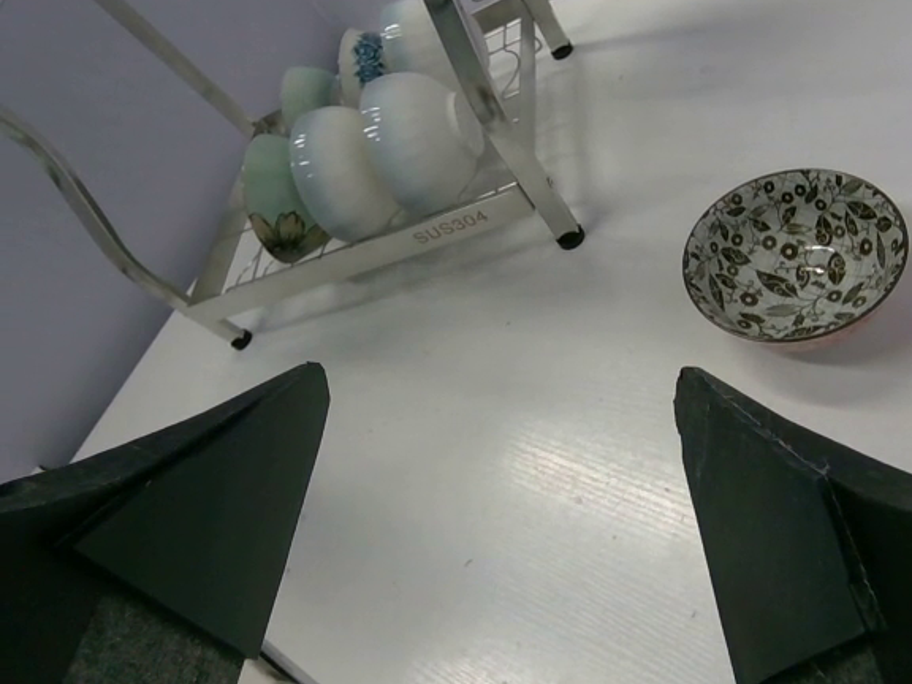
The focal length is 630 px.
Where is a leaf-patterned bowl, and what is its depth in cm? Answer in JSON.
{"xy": [797, 254], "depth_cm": 39.0}
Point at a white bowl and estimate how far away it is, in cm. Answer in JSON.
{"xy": [342, 193], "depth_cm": 50.4}
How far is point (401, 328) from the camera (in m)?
0.55
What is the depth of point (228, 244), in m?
0.67
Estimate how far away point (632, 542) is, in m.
0.36
